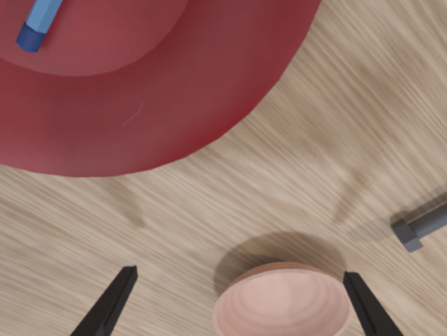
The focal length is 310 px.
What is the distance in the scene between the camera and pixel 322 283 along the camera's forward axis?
0.190m

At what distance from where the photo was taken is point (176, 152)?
0.442ft

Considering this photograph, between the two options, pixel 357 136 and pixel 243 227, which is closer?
pixel 357 136

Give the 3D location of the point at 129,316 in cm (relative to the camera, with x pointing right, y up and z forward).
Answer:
(-6.7, -10.6, 22.1)

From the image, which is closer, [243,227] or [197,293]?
[243,227]

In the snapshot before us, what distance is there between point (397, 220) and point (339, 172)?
52 mm

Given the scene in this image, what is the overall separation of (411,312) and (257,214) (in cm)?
14.9

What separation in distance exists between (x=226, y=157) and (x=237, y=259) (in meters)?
0.073

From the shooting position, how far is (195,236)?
0.180 m

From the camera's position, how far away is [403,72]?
13.0cm

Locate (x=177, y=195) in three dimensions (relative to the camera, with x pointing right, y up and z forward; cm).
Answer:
(-2.4, -1.4, 16.5)

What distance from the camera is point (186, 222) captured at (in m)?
0.175

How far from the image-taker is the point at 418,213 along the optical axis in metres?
0.170

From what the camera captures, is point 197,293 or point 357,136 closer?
point 357,136

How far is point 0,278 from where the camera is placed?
0.656ft

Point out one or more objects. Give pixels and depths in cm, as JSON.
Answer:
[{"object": "bolt", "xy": [444, 214], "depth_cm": 15.7}, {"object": "bowl", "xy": [282, 310], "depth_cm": 21.0}]

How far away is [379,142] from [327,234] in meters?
0.062

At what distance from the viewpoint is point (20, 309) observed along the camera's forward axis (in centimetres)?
21.6
